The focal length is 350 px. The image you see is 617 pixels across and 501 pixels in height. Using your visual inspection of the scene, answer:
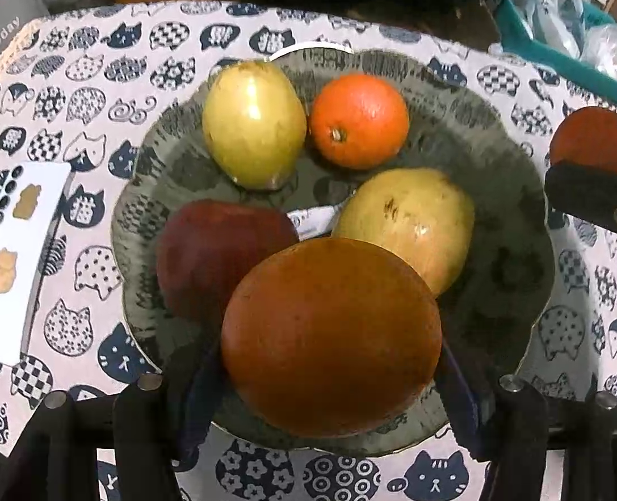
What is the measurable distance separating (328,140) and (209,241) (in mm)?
98

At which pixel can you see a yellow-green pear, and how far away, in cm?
[255,123], 17.6 cm

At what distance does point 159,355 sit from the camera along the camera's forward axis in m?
0.15

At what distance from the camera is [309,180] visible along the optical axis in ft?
0.78

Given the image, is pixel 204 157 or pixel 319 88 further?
pixel 319 88

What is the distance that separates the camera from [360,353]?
8.0cm

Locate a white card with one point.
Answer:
(16, 260)

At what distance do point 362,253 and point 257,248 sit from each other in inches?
2.86

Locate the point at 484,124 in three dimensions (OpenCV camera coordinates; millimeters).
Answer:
(115, -81, 197)

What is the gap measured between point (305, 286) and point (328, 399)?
29 millimetres

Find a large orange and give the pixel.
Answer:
(331,328)

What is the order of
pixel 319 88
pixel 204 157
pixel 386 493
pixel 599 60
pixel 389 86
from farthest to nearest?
pixel 599 60 → pixel 319 88 → pixel 204 157 → pixel 389 86 → pixel 386 493

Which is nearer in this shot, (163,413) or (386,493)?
(163,413)

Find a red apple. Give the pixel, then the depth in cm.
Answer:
(212,254), 14.9 cm

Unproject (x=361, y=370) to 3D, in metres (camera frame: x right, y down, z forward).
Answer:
(0.012, 0.029, 0.081)

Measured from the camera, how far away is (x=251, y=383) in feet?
0.28

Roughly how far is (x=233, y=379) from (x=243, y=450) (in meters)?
0.10

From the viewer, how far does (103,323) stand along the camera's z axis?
191mm

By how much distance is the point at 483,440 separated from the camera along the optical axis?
64 millimetres

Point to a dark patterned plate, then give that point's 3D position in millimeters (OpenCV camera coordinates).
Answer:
[507, 271], at (126, 15, 196)

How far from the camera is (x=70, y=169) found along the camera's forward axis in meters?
0.22

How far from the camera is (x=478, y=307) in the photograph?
197 mm
